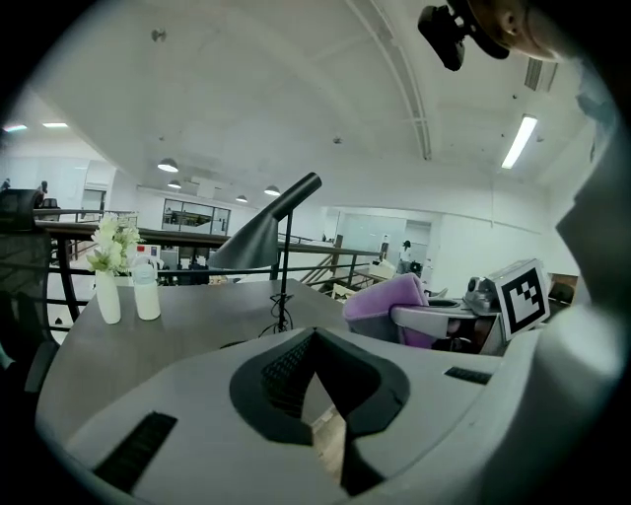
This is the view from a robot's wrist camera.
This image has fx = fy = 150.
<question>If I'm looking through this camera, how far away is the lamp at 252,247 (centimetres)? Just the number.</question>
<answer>26.8</answer>
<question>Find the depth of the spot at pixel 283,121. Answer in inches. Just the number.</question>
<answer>96.1</answer>
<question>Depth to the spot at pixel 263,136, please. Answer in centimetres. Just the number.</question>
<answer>287.1</answer>
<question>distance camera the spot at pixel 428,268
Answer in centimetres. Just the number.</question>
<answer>358.7</answer>
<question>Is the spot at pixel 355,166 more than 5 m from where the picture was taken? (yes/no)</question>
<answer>No.</answer>
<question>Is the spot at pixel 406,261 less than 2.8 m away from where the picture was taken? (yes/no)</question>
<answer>No.</answer>
